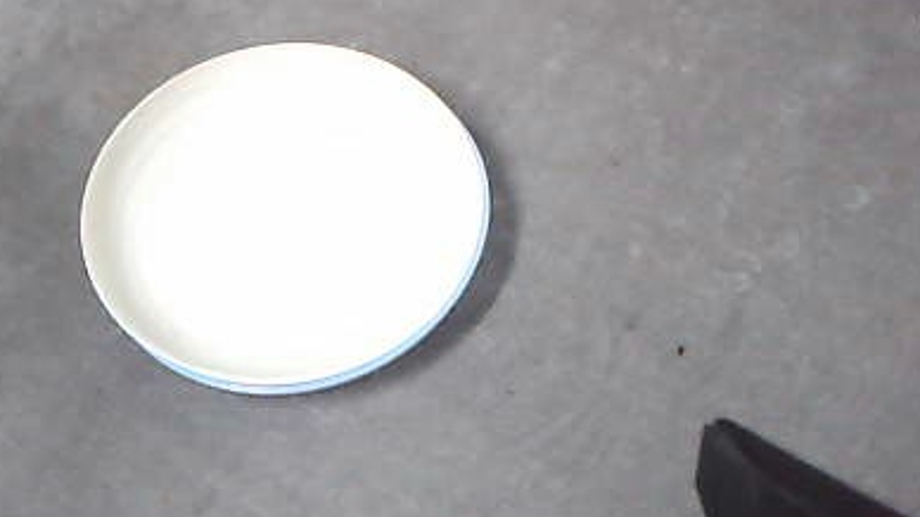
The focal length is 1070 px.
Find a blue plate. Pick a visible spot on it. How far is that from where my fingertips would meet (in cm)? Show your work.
Where the fingertips would meet: pixel (314, 457), depth ≈ 12.3 cm
Blue plate: pixel (442, 304), depth ≈ 49.8 cm
Forward = object depth - fingertip depth = 49.8 - 12.3 = 37.5 cm
Right of the fingertips ≈ 6.2 cm
Down from the fingertips ≈ 1.9 cm
Distance = √(forward² + right² + down²) = √(37.5² + 6.2² + 1.9²) = 38.1 cm
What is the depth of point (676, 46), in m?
0.581
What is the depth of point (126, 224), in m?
0.557
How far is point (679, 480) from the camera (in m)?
0.450
